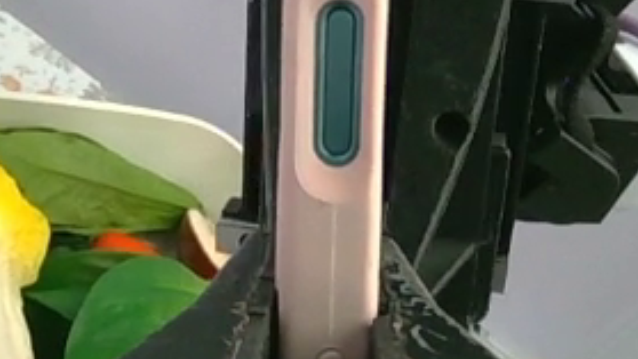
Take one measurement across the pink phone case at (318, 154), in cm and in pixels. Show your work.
Real size ≈ 1.2 cm
Endpoints: (280, 153), (380, 156)
Size in the image = √((380 - 280)² + (156 - 153)²) = 100 px
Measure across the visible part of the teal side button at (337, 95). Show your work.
Real size ≈ 1.9 cm
Endpoints: (336, 165), (340, 1)
Size in the image = √((340 - 336)² + (165 - 1)²) = 164 px
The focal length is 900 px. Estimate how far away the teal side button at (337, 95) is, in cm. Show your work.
Distance = focal length × real size / size in the image = 900 × 1.9 / 164 = 10.4 cm
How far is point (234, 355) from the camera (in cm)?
9.2
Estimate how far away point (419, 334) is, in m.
0.098
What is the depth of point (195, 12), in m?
0.867
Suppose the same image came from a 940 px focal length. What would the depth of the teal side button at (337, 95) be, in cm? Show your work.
Distance = focal length × real size / size in the image = 940 × 1.9 / 164 = 10.9 cm
